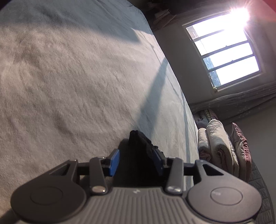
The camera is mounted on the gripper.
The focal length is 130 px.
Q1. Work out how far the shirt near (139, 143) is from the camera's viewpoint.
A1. About 16.9 cm

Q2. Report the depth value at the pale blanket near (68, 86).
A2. About 13.3 cm

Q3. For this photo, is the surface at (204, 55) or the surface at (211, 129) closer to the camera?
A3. The surface at (211, 129)

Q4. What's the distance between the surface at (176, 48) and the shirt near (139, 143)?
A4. About 231.1 cm

